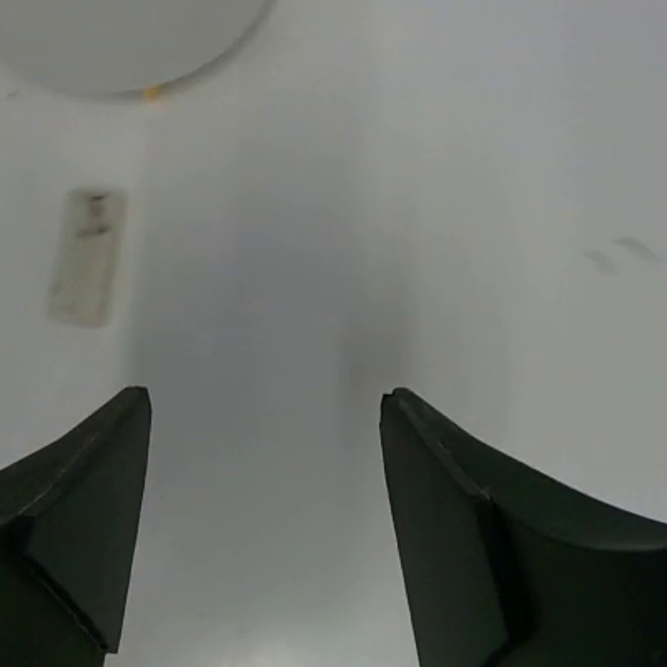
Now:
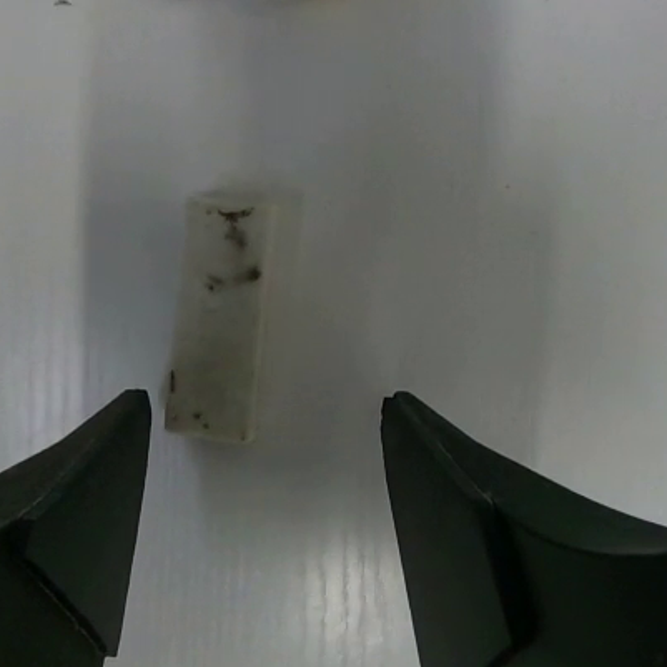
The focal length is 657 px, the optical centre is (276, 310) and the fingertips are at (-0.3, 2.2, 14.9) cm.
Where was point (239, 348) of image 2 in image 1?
[95, 268]
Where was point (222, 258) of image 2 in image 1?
[88, 219]
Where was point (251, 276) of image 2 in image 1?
[106, 231]
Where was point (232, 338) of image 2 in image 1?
[90, 264]
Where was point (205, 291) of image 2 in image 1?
[75, 239]
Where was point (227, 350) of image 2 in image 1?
[86, 270]
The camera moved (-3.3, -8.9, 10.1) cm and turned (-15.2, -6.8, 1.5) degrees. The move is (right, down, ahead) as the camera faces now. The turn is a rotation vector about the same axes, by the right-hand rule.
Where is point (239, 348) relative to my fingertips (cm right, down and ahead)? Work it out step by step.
In image 1: (95, 268)
Lens distortion: small
Without the rotation = (95, 268) rotated by (15.2, 6.8, -1.5) degrees = (166, 93)
Shift in y = 93 − 348 = -255 px
Pixels from centre = 93 − 310 = -217 px
Depth = (focal length × move down − pixels from centre × move ahead) ÷ shift = (657 × (-8.9) − (-217) × 10.1) ÷ (-255) = (-5847.3 − (-2191.7)) ÷ (-255) = -3655.6 ÷ (-255) = 14.3 cm
Right of the camera = (x − centre x) × depth ÷ focal length = (239 − 276) × 14.3 ÷ 657 = -0.8 cm
Down from the camera = (y − centre y) × depth ÷ focal length = (348 − 310) × 14.3 ÷ 657 = 0.8 cm
From the fingertips = (right, down, depth) − fingertips = (-0.8, 0.8, 14.3) − (-0.3, 2.2, 14.9) = (-0.5, -1.4, -0.6) cm
Would the fingertips close on that exact spot? maybe
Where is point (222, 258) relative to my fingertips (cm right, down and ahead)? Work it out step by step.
In image 1: (88, 219)
Lens distortion: small
Without the rotation = (88, 219) rotated by (15.2, 6.8, -1.5) degrees = (155, 40)
Shift in y = 40 − 258 = -218 px
Pixels from centre = 40 − 310 = -270 px
Depth = (focal length × move down − pixels from centre × move ahead) ÷ shift = (657 × (-8.9) − (-270) × 10.1) ÷ (-218) = (-5847.3 − (-2727)) ÷ (-218) = -3120.3 ÷ (-218) = 14.3 cm
Right of the camera = (x − centre x) × depth ÷ focal length = (222 − 276) × 14.3 ÷ 657 = -1.2 cm
Down from the camera = (y − centre y) × depth ÷ focal length = (258 − 310) × 14.3 ÷ 657 = -1.1 cm
From the fingertips = (right, down, depth) − fingertips = (-1.2, -1.1, 14.3) − (-0.3, 2.2, 14.9) = (-0.9, -3.3, -0.6) cm
Would the fingertips close on that exact spot? no
